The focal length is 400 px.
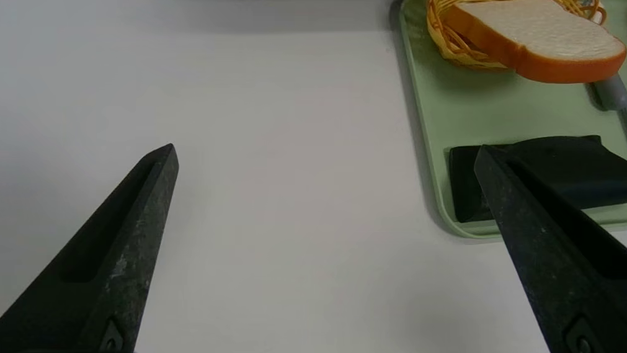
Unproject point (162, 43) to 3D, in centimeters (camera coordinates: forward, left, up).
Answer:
(37.9, 14.7, 13.0)

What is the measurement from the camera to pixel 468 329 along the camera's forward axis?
13.63 inches

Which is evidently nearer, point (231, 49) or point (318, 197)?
point (318, 197)

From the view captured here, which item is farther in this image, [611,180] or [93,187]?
[611,180]

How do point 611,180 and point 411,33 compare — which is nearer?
point 611,180

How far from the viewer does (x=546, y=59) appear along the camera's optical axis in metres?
0.313

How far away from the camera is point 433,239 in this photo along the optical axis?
0.363 meters

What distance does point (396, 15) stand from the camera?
1.401 feet

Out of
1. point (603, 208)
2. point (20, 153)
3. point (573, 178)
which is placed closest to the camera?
point (20, 153)

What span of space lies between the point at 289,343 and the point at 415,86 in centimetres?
26.1

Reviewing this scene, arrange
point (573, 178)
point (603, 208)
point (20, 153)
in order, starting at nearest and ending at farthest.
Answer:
point (20, 153) < point (573, 178) < point (603, 208)

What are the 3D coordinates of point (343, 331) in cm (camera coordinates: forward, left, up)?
(33.0, -2.4, -12.6)

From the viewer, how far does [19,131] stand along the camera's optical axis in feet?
1.095

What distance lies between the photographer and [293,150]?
0.367 m

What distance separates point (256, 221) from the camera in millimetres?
344

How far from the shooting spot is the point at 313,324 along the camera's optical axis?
328 mm

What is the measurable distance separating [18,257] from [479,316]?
0.384m

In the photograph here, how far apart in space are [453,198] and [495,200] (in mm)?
268

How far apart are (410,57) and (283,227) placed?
210 millimetres

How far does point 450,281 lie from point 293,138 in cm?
18.8

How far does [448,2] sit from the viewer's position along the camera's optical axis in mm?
391

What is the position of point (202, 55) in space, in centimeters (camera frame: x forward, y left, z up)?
(38.1, 10.8, 11.8)

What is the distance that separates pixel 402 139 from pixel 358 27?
0.129 metres
